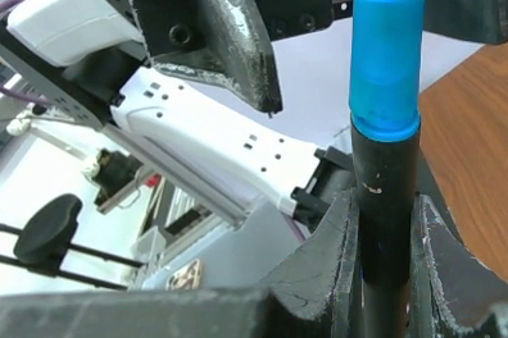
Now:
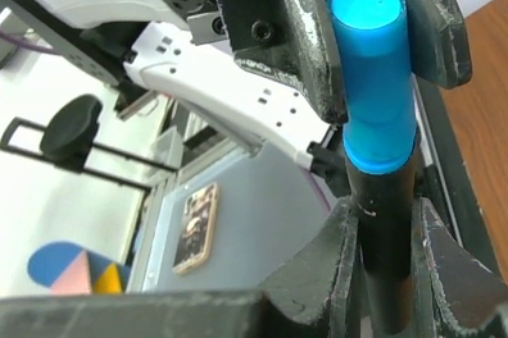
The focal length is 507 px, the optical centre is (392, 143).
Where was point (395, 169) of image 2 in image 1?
moved
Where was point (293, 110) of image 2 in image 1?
[278, 156]
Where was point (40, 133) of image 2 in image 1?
[15, 237]
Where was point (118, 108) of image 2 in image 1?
[99, 201]
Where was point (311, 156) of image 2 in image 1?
[294, 202]
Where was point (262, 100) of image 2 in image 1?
[247, 145]
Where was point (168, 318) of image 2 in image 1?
on the gripper
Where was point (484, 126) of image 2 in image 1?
[464, 172]
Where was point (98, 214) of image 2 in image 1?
hidden
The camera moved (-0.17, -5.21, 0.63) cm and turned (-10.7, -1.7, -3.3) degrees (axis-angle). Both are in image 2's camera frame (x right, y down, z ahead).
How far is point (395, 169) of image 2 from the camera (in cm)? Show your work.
Same point in image 1: it moved, so can't triangulate
Estimated depth: about 11.2 cm
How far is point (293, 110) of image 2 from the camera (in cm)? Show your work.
Same point in image 1: (278, 156)
Lens distortion: small
With the camera's turn undone = (278, 156) rotated by (10.7, 1.7, 3.3) degrees = (294, 55)
Parallax in y = 55 - 110 = -55 px
Pixels from centre = 55 - 143 = -88 px
Depth = (focal length * move down - pixels from centre * move ahead) / parallax = (507 * (-5.21) - (-88) * 0.63) / (-55) = (-2641.47 - (-55.44)) / (-55) = -2586.03 / (-55) = 47.0 cm
